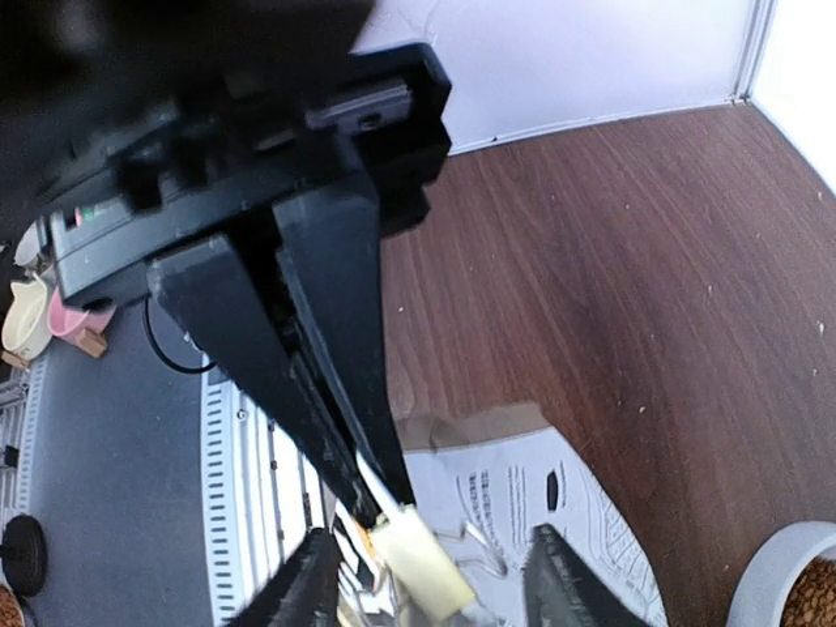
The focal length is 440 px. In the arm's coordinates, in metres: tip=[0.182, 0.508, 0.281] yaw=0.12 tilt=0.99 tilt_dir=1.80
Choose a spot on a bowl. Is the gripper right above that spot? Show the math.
Bowl: at (767, 580)
Where the gripper would land: (431, 547)
Gap right in the image ≈ 0.221 m
Gap up in the image ≈ -0.059 m
Image right, in the arm's axes = (cos(yaw), sin(yaw)) = (cos(0.12), sin(0.12)) = (0.993, 0.120)
Image up, in the arm's axes = (-sin(yaw), cos(yaw)) = (-0.120, 0.993)
Move = gap right * image right + gap up * image up = 0.221 * (0.993, 0.120) + (-0.059) * (-0.120, 0.993) = (0.227, -0.032) m
Goal = tip + move = (0.182, 0.508) + (0.227, -0.032) = (0.409, 0.476) m
Length of the move = sqrt(0.227^2 + (-0.032)^2) = 0.229 m
Lined up (within 0.02 m)? 0.229 >= 0.02, so no
